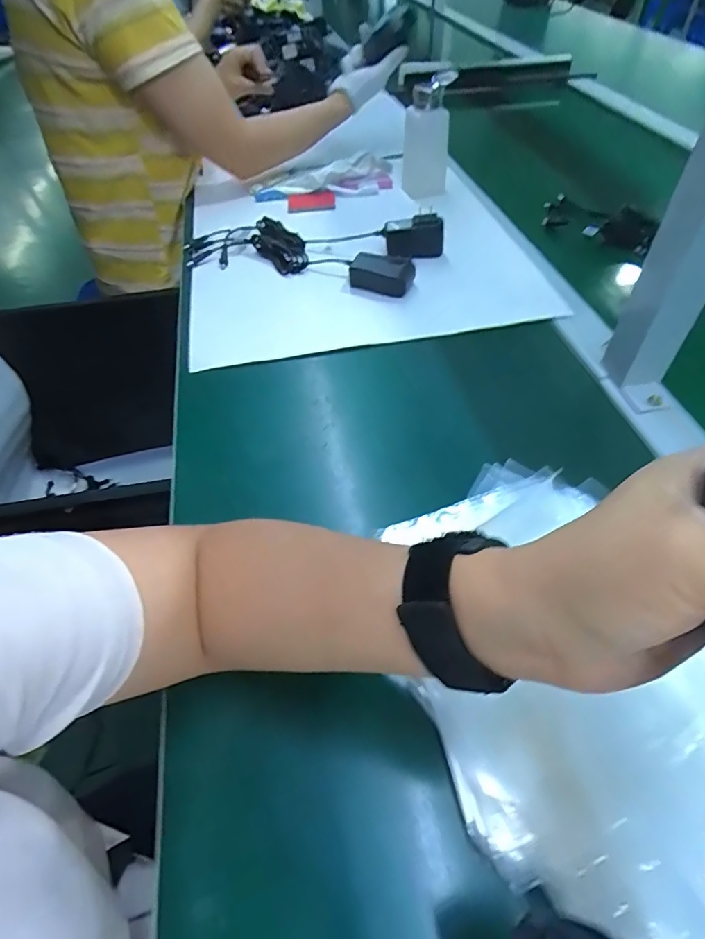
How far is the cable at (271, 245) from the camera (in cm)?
66.0
